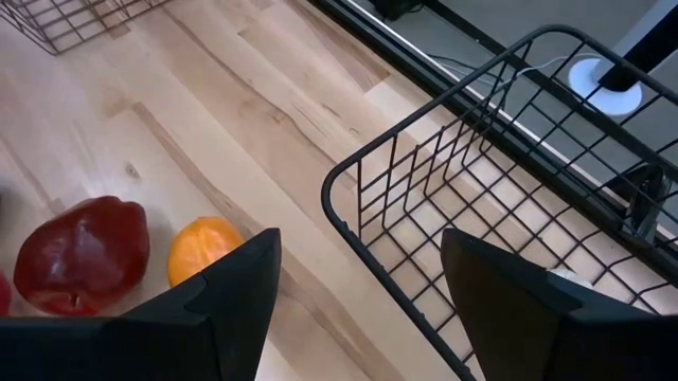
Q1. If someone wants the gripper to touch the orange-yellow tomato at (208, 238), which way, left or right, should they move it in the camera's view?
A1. left

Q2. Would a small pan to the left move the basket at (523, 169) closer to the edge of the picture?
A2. yes

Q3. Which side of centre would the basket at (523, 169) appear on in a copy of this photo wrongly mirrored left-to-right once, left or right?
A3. left

